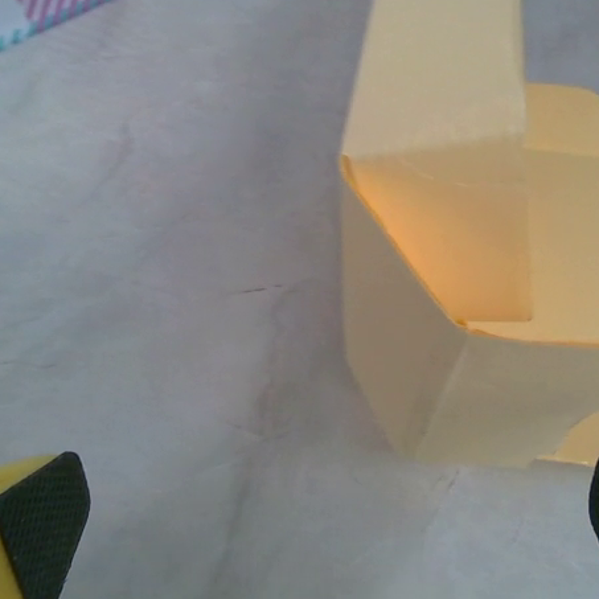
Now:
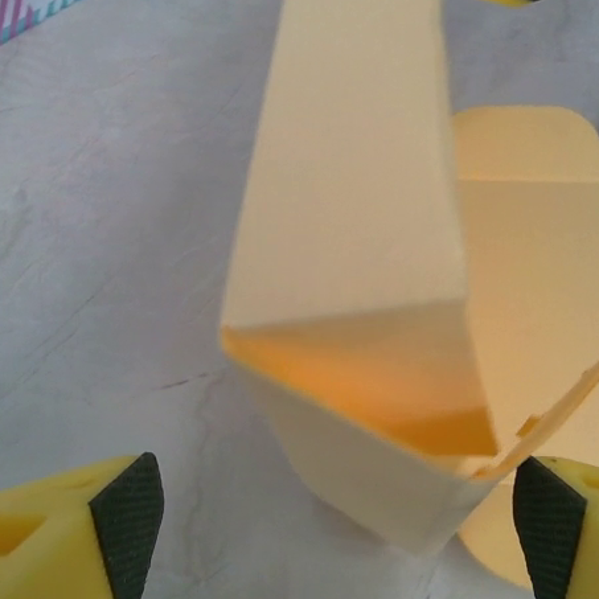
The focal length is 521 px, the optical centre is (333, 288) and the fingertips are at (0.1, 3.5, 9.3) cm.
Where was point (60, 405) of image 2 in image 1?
[157, 296]
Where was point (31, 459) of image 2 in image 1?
[132, 335]
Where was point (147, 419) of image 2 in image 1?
[230, 315]
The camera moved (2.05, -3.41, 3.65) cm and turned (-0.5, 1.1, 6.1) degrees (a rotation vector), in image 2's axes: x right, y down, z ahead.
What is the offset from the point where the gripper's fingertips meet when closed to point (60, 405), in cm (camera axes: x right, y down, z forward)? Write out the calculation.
In image 1: (157, 296)
Lens distortion: small
Without the rotation = (157, 296) rotated by (0.5, -1.1, -6.1) degrees = (147, 311)
Disparity in y = 311 − 405 = -94 px
Pixels from centre = 311 − 288 = 23 px
Depth = (focal length × move down − pixels from centre × move ahead) / disparity = (521 × (-3.41) − 23 × 3.65) / (-94) = (-1776.61 − 83.95) / (-94) = -1860.56 / (-94) = 19.8 cm
Right of the camera = (x − centre x) × depth / focal length = (60 − 333) × 19.8 / 521 = -10.4 cm
Down from the camera = (y − centre y) × depth / focal length = (405 − 288) × 19.8 / 521 = 4.4 cm
From the fingertips = (right, down, depth) − fingertips = (-10.4, 4.4, 19.8) − (0.1, 3.5, 9.3) = (-10.5, 0.9, 10.5) cm
Between the fingers? no
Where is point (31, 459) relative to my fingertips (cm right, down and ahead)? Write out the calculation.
In image 1: (132, 335)
Lens distortion: small
Without the rotation = (132, 335) rotated by (0.5, -1.1, -6.1) degrees = (127, 353)
Disparity in y = 353 − 459 = -106 px
Pixels from centre = 353 − 288 = 65 px
Depth = (focal length × move down − pixels from centre × move ahead) / disparity = (521 × (-3.41) − 65 × 3.65) / (-106) = (-1776.61 − 237.25) / (-106) = -2013.86 / (-106) = 19.0 cm
Right of the camera = (x − centre x) × depth / focal length = (31 − 333) × 19.0 / 521 = -11.0 cm
Down from the camera = (y − centre y) × depth / focal length = (459 − 288) × 19.0 / 521 = 6.2 cm
From the fingertips = (right, down, depth) − fingertips = (-11.0, 6.2, 19.0) − (0.1, 3.5, 9.3) = (-11.1, 2.7, 9.7) cm
Between the fingers? no
